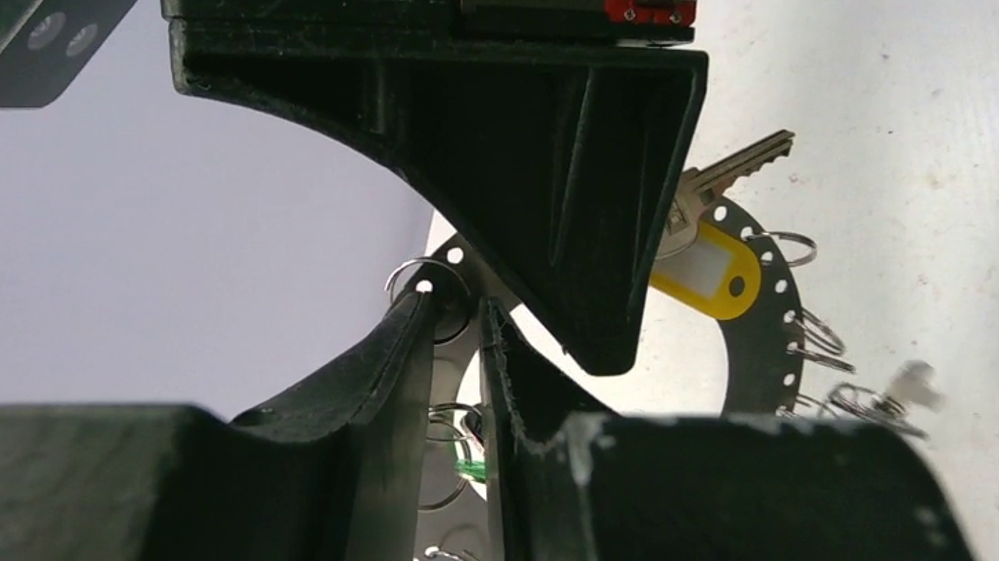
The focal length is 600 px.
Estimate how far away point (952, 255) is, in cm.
30.1
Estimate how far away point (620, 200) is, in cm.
13.1
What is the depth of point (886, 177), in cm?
34.1
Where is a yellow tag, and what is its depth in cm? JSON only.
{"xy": [708, 274], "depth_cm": 15.6}
